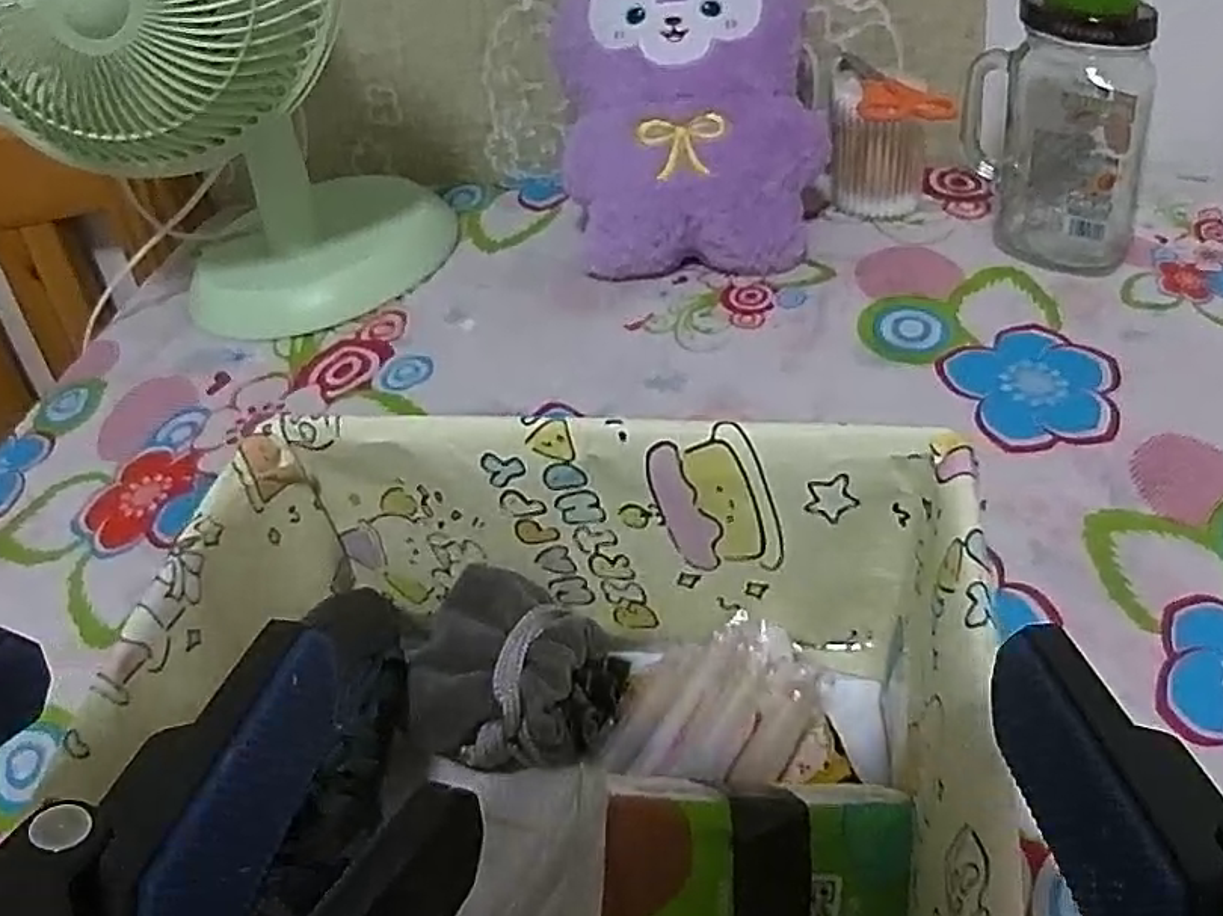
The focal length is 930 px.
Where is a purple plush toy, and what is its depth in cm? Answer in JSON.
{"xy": [686, 89], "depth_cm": 45.1}
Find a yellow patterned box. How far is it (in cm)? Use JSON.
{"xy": [954, 557], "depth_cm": 19.4}
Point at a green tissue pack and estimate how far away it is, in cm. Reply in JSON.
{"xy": [761, 888], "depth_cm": 16.6}
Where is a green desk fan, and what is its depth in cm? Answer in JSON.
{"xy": [157, 14], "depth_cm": 33.7}
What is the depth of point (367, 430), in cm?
24.5
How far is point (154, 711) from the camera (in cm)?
18.9
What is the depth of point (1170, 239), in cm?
48.1
